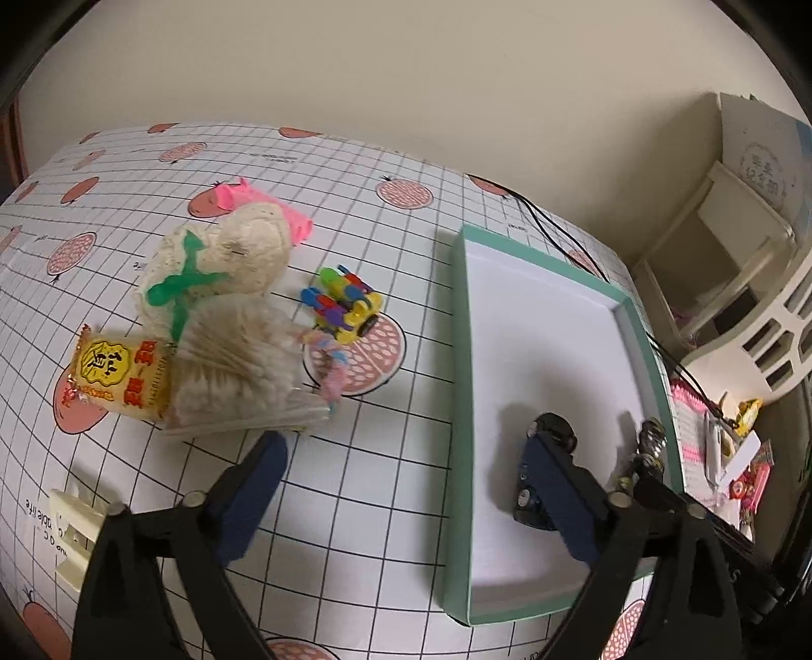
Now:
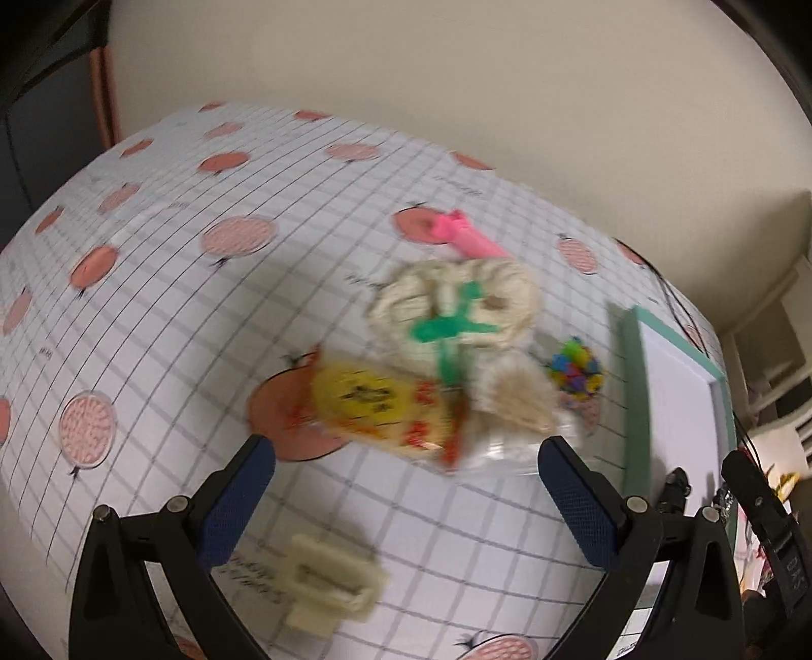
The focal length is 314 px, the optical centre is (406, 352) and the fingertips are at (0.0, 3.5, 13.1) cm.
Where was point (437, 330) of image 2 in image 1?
[166, 290]
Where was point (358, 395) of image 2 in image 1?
[98, 361]
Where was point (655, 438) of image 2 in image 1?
[495, 378]
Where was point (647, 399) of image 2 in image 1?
[469, 329]
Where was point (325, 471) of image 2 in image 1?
[94, 440]
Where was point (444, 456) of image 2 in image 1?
[161, 412]
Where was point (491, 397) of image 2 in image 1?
[191, 343]
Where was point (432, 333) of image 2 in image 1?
[161, 293]
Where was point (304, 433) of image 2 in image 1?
[79, 406]
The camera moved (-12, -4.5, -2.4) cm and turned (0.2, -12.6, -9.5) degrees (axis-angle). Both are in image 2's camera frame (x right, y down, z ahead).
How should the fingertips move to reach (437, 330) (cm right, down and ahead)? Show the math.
Match in image 1: (166, 290)
Lens distortion: too large to triangulate
Depth by eye ≈ 20.3 cm
Right of the camera = (x − centre x) × depth / focal length = (437 − 406) × 20.3 / 314 = 2.0 cm
Down from the camera = (y − centre y) × depth / focal length = (330 − 352) × 20.3 / 314 = -1.4 cm
From the fingertips = (right, down, depth) − fingertips = (2.0, -1.4, 20.3) − (0.0, 3.5, 13.1) = (2.0, -4.9, 7.2) cm
Between the fingers? no
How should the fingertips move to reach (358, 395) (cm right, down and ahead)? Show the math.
Match in image 1: (98, 361)
Lens distortion: too large to triangulate
Depth by eye ≈ 16.8 cm
Right of the camera = (x − centre x) × depth / focal length = (358 − 406) × 16.8 / 314 = -2.6 cm
Down from the camera = (y − centre y) × depth / focal length = (395 − 352) × 16.8 / 314 = 2.3 cm
From the fingertips = (right, down, depth) − fingertips = (-2.6, 2.3, 16.8) − (0.0, 3.5, 13.1) = (-2.6, -1.2, 3.7) cm
Between the fingers? no
